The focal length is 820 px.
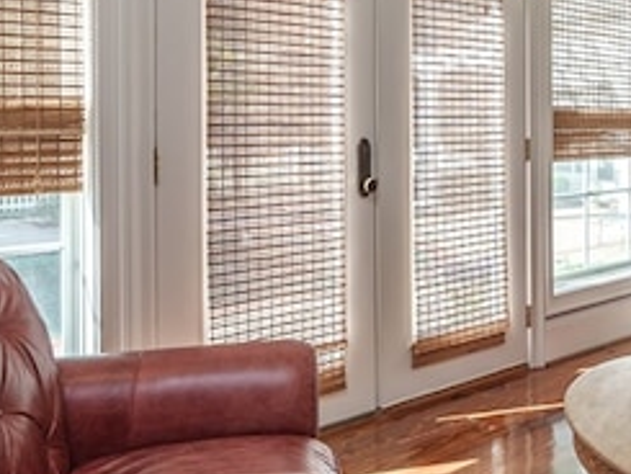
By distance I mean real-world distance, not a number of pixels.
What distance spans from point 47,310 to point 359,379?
117 cm

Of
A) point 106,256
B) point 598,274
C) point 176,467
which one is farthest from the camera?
point 598,274

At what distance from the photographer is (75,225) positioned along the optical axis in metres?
2.54

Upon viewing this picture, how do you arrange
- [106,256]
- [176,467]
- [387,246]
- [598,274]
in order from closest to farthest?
[176,467] → [106,256] → [387,246] → [598,274]

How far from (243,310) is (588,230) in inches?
77.7

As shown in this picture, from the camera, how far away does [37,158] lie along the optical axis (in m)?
2.38

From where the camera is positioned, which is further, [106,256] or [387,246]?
[387,246]

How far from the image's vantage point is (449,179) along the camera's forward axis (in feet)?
10.9

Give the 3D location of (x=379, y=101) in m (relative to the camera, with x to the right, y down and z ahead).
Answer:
(0.25, -0.51, 3.07)

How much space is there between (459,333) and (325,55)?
4.27 ft

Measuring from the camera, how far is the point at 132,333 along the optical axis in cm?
257

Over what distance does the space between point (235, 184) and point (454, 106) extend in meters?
1.05

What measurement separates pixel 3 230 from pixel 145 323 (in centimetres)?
49

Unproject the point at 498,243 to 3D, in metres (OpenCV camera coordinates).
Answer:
(0.80, 0.03, 3.52)

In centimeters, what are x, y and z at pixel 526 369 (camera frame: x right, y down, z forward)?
(97, 60, 369)

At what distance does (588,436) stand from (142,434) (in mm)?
935

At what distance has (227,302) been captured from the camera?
9.20 ft

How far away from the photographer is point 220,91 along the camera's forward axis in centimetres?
271

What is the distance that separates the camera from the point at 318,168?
2.95m

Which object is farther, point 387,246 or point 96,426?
point 387,246

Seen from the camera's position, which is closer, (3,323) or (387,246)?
(3,323)

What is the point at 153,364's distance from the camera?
1872 mm

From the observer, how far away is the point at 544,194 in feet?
12.0
